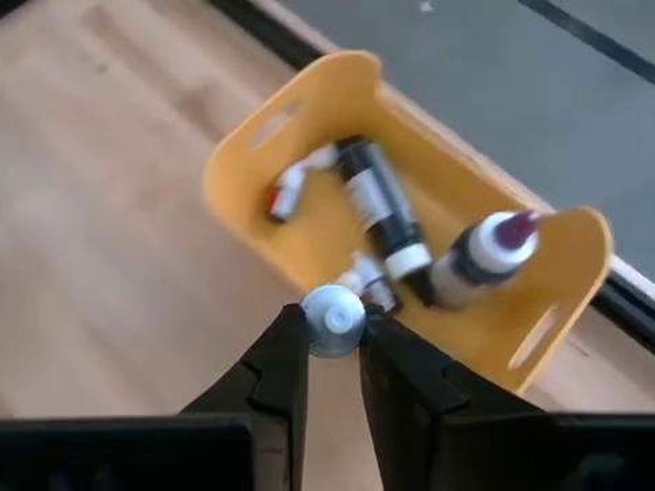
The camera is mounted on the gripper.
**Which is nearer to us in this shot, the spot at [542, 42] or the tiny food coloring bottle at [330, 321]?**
The tiny food coloring bottle at [330, 321] is the nearer one.

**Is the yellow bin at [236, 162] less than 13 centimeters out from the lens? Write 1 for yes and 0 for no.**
0

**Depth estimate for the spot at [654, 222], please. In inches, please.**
About 52.1 inches from the camera.

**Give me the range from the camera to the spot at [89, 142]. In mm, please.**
339 millimeters or so.

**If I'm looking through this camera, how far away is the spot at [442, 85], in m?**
Depth: 1.460 meters.

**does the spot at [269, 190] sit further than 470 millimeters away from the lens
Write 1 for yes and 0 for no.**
0

